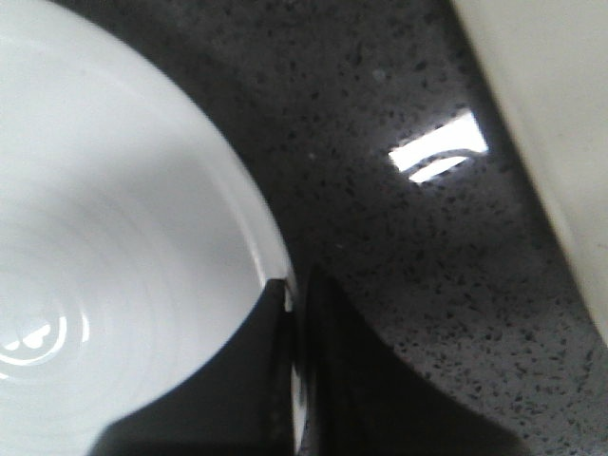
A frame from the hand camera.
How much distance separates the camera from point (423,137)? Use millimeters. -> about 118 millimeters
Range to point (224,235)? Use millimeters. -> about 126 millimeters
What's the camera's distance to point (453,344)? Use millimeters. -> about 132 millimeters
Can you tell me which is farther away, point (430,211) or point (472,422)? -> point (430,211)
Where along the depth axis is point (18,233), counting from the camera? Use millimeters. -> about 129 millimeters
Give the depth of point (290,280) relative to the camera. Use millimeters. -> about 129 millimeters
